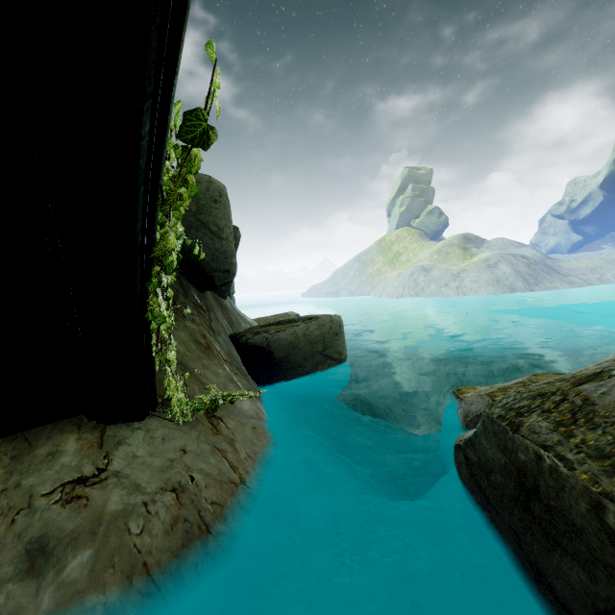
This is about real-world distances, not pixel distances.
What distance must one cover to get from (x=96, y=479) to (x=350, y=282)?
5805 centimetres

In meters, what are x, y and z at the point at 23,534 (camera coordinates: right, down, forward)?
(-2.58, 2.07, 2.79)

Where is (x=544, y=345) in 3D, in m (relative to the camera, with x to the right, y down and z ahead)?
(19.35, 3.10, 25.12)

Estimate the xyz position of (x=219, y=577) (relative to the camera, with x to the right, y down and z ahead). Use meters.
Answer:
(-0.85, 2.60, 2.97)

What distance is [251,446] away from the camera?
4645 mm

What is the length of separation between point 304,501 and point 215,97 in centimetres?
445

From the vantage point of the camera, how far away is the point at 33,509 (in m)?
2.94

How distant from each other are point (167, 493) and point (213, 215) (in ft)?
19.3

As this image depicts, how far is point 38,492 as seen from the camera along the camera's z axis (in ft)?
10.0

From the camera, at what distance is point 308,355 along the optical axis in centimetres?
849

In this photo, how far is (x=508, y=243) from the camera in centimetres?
4172

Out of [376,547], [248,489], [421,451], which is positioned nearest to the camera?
[376,547]

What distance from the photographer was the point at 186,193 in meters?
2.43

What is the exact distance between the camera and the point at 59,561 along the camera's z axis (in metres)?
2.69

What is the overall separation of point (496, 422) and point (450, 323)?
1177 inches

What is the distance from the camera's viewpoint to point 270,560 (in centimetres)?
331

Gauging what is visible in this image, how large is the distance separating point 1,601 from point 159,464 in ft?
4.74

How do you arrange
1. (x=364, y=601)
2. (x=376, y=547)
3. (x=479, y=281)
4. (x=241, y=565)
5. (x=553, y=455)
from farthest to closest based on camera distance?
(x=479, y=281)
(x=376, y=547)
(x=241, y=565)
(x=364, y=601)
(x=553, y=455)

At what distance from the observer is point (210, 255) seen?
7.37m

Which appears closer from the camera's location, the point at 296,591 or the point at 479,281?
the point at 296,591

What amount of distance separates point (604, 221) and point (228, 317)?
75882 mm

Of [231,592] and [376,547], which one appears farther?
[376,547]

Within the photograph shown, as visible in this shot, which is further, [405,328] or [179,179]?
[405,328]
